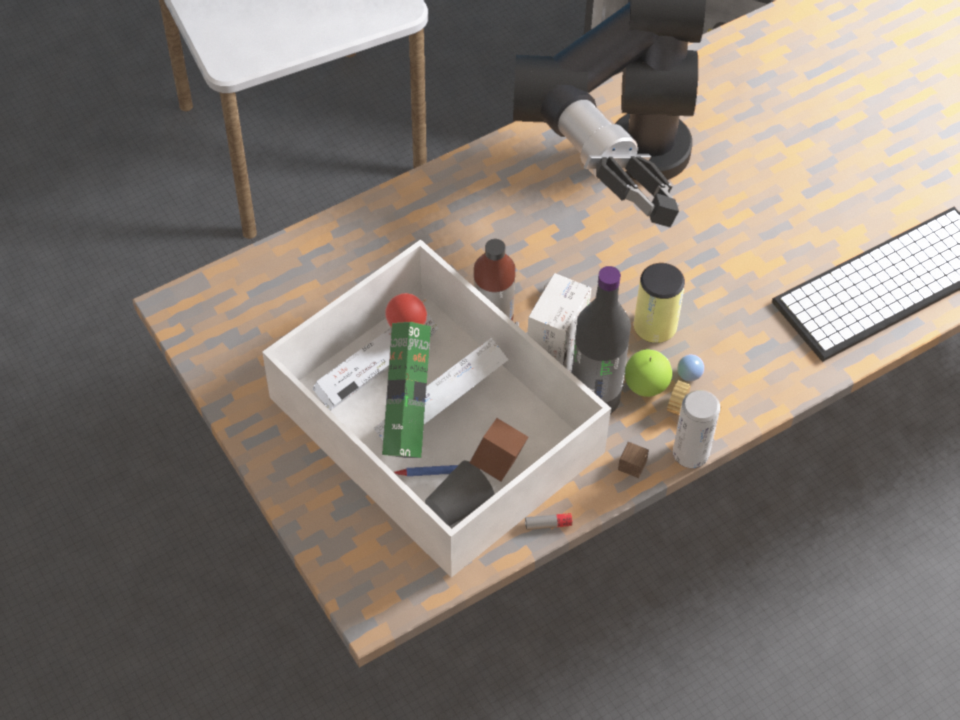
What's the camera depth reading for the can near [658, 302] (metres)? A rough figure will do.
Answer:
2.6m or so.
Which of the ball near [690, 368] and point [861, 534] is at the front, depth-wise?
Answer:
The ball near [690, 368] is closer.
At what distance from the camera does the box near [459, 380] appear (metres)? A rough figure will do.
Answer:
Maybe 2.5m.
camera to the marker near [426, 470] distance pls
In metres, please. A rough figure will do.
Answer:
Looks like 2.5m.
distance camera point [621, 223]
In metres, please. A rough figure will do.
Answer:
Approximately 2.8m.
